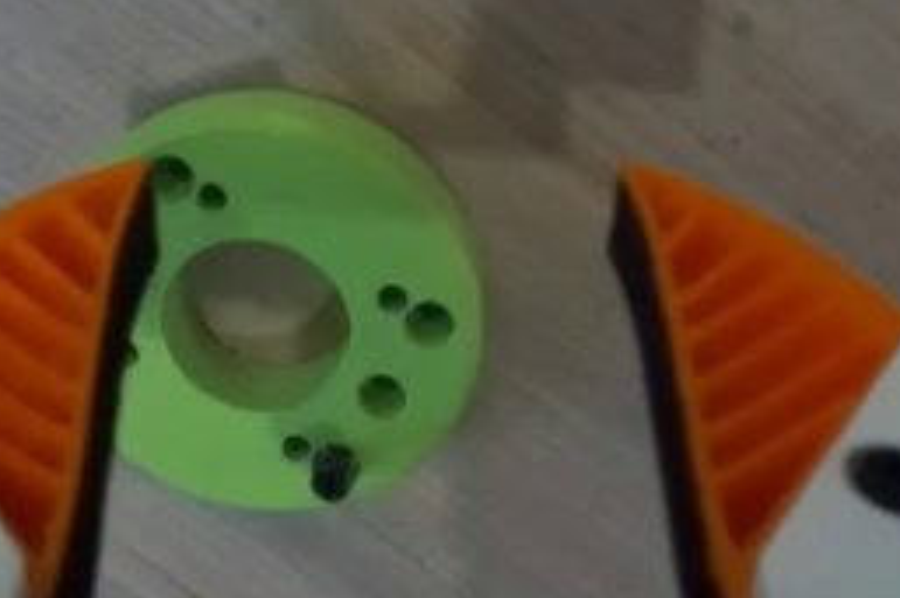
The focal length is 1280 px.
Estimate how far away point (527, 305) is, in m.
0.273
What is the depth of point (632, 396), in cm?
27.7
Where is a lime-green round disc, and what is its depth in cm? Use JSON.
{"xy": [278, 173], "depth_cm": 24.8}
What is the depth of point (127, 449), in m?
0.272
